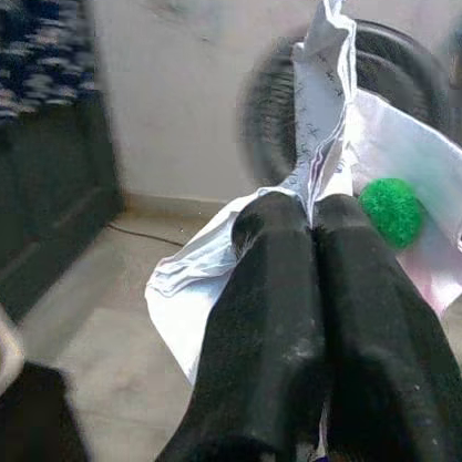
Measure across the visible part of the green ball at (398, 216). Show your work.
Real span ≈ 1.9 cm
Edges: (375, 179), (414, 241)
Span in the image = √((414 - 375)² + (241 - 179)²) = 73 px
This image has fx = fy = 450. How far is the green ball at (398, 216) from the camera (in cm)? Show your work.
Depth = focal length × real span / span in the image = 450 × 1.9 / 73 = 11.7 cm
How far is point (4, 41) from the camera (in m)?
0.982
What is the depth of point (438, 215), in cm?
11.6
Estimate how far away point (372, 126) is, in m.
0.124
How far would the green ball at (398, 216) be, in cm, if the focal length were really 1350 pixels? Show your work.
Depth = focal length × real span / span in the image = 1350 × 1.9 / 73 = 35.1 cm
